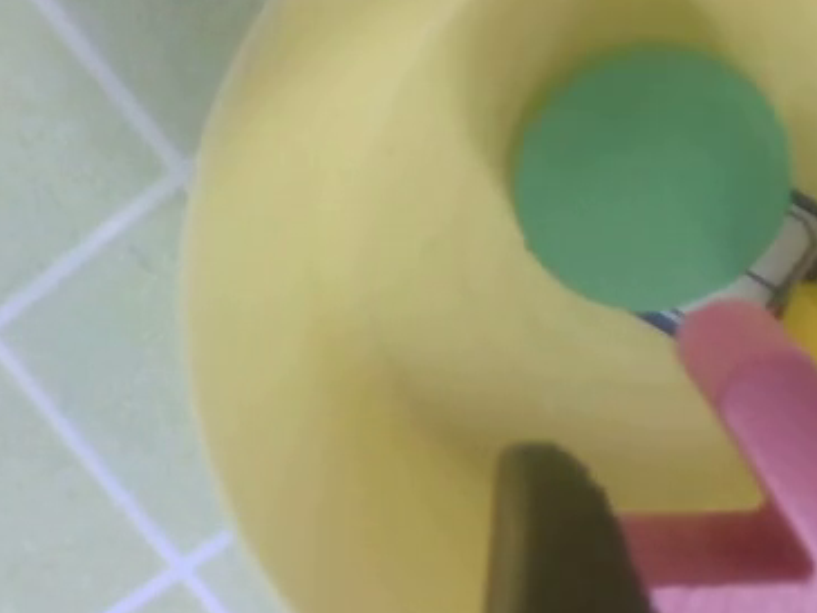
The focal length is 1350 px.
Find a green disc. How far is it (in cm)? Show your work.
Position in the image: (648, 175)
Edge pixels: (552, 275), (749, 79)
Size in the image = sqrt((749 - 552)^2 + (275 - 79)^2) = 278 px
Physical size ≈ 3.7 cm
Distance = focal length * physical size / size in the image = 1350 * 3.7 / 278 = 18.0 cm
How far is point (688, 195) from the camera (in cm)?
18.4
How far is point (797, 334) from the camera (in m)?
0.187
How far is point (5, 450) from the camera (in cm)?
21.6
